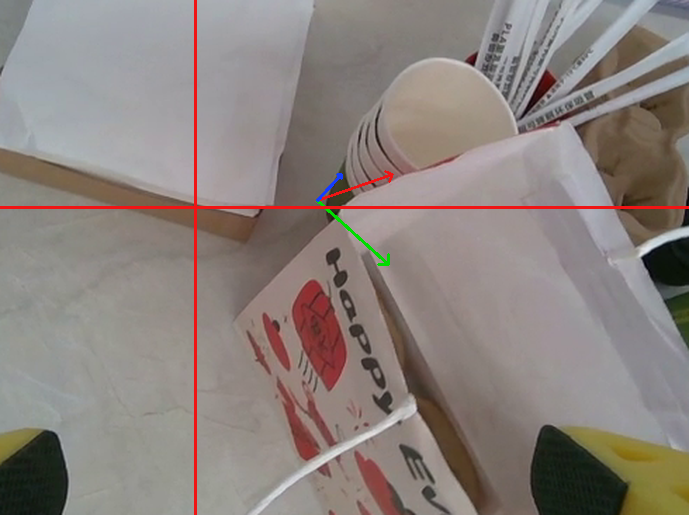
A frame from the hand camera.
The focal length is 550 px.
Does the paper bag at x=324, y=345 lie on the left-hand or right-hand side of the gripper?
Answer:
right
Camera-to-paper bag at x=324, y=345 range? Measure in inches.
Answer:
10
